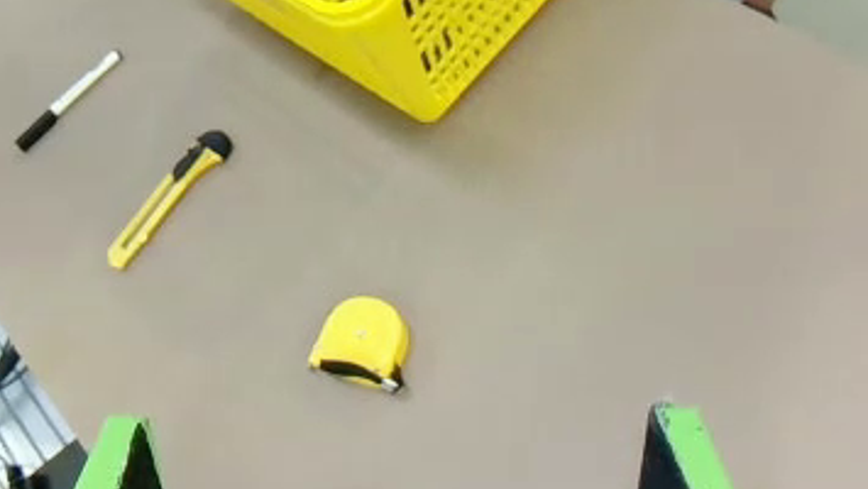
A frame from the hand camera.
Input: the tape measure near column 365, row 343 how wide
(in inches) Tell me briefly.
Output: The tape measure near column 365, row 343 has a width of 2.4 in.
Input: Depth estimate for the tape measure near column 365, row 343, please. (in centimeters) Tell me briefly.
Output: The tape measure near column 365, row 343 has a depth from the camera of 58.7 cm.
